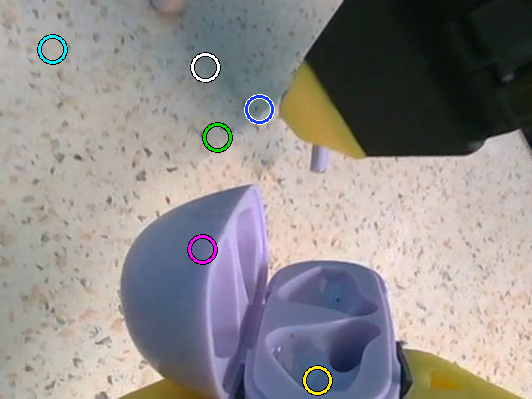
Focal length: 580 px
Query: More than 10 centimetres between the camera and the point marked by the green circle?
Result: Yep.
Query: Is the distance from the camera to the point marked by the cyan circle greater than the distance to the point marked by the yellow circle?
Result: Yep.
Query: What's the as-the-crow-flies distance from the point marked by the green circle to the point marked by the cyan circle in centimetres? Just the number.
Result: 6.4
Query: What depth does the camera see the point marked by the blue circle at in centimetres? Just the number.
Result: 23.9
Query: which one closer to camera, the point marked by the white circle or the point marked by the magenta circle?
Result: point marked by the magenta circle
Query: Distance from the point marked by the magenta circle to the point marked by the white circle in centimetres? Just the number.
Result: 17.0
